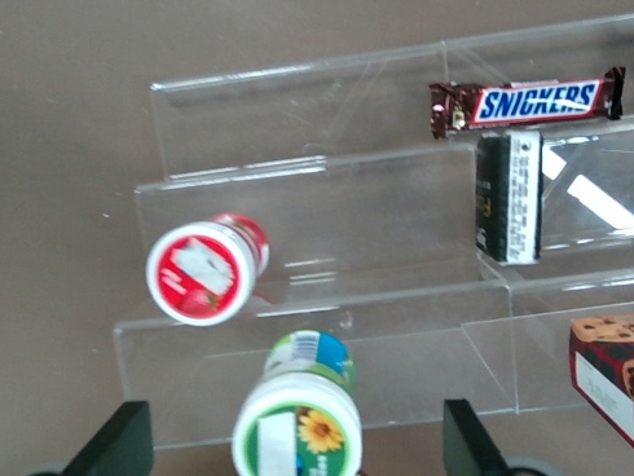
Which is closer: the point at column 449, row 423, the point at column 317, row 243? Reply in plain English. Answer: The point at column 449, row 423 is closer to the camera.
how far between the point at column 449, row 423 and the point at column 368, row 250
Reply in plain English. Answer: That's roughly 278 millimeters.
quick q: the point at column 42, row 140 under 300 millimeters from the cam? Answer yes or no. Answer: no
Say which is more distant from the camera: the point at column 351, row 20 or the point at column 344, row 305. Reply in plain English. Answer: Farther: the point at column 351, row 20
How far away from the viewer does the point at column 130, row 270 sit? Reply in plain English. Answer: Estimated at 442 millimeters.
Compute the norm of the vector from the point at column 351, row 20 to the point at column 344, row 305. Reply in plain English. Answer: approx 246 millimeters
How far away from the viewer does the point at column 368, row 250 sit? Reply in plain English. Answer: The depth is 404 millimeters.
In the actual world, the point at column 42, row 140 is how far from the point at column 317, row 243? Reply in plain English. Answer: Just about 254 millimeters.
